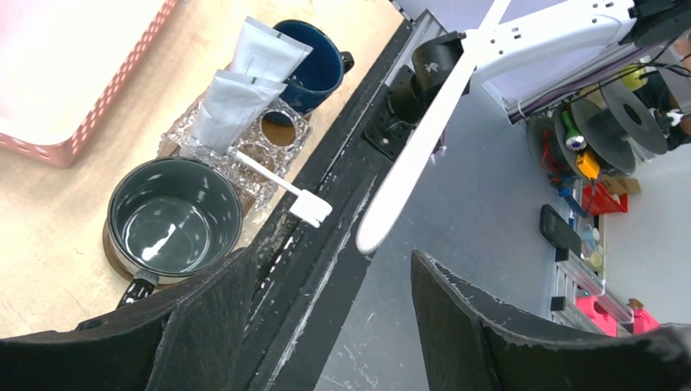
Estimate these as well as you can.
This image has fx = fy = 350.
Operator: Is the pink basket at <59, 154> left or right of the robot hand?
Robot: Left.
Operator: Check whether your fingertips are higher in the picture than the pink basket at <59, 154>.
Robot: No.
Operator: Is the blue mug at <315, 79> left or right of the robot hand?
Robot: Left.
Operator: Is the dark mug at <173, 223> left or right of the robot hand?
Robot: Left.
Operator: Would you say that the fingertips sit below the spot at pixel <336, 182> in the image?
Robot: Yes.
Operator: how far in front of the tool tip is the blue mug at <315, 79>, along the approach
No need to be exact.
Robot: About 31 centimeters.
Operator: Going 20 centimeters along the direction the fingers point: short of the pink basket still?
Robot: No.
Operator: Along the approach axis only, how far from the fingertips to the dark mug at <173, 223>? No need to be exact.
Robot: About 12 centimeters.
